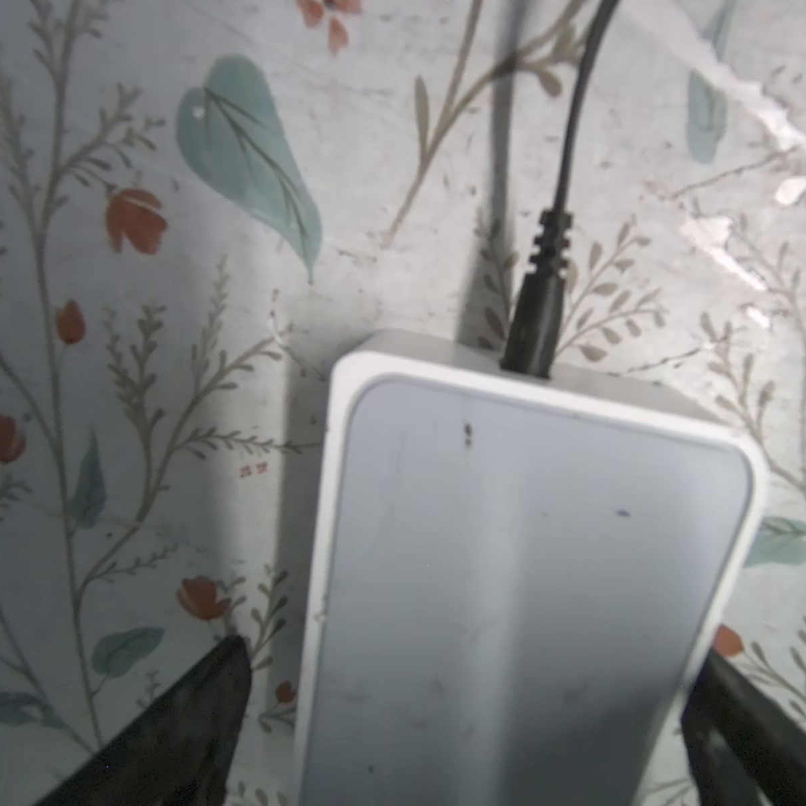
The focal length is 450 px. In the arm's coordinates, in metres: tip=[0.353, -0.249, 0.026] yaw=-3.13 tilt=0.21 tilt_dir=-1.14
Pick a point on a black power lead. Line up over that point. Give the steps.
Black power lead: at (524, 345)
Spot straight below the gripper: (455, 665)
Gap right in the image ≈ 0.011 m
Gap up in the image ≈ 0.063 m
Image right, in the arm's axes = (cos(yaw), sin(yaw)) = (cos(-3.13), sin(-3.13)) = (-1.000, -0.012)
Image up, in the arm's axes = (-sin(yaw), cos(yaw)) = (0.012, -1.000)
Move = gap right · image right + gap up · image up = 0.011 · (-1.000, -0.012) + 0.063 · (0.012, -1.000) = (-0.010, -0.063) m
Target = tip + move = (0.353, -0.249) + (-0.010, -0.063) = (0.343, -0.312) m
Length of the move = √((-0.010)² + (-0.063)²) = 0.064 m
Lined up before the move (within 0.02 m)? 0.064 ≥ 0.02, so no
